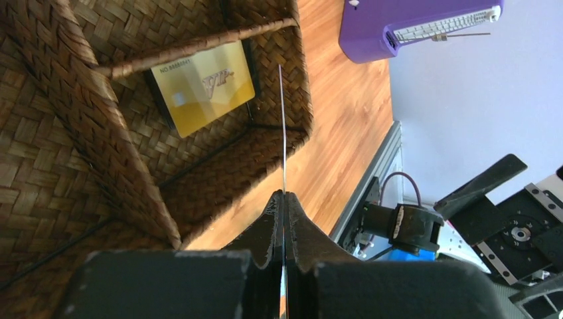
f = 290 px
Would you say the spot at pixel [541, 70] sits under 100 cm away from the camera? yes
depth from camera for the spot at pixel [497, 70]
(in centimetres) 58.3 cm
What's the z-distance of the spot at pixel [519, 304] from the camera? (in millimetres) 241 mm
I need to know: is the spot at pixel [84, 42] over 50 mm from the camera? yes
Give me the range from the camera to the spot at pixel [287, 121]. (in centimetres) 26.6 cm
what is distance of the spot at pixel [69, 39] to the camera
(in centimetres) 10.7 cm
